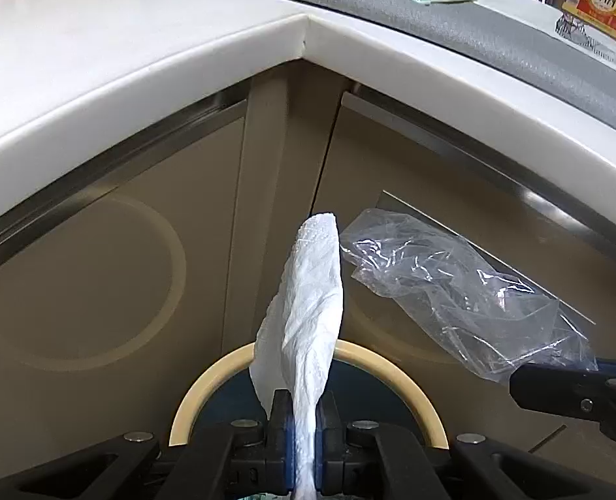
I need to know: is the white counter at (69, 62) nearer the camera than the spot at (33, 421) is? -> Yes.
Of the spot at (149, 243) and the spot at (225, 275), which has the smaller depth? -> spot at (149, 243)
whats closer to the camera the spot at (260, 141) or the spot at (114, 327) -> spot at (114, 327)
